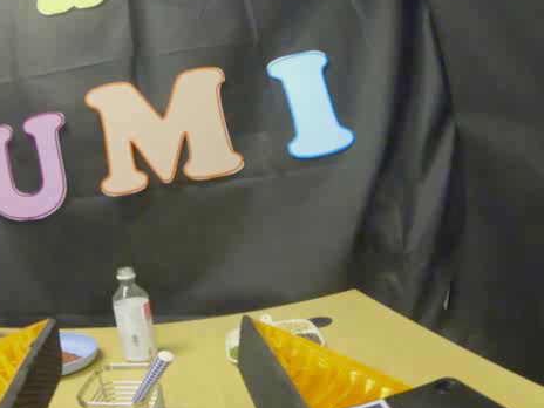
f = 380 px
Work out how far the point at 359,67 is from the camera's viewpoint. About 98.2 centimeters.
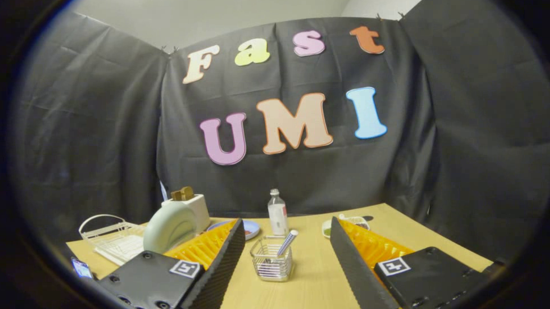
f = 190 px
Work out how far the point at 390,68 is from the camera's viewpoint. About 83.0 centimeters.
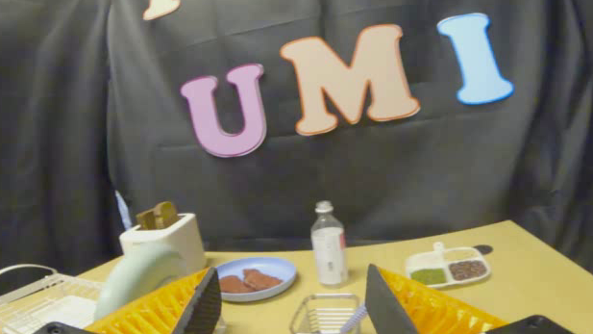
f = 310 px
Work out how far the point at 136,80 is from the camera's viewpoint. About 108.4 centimeters.
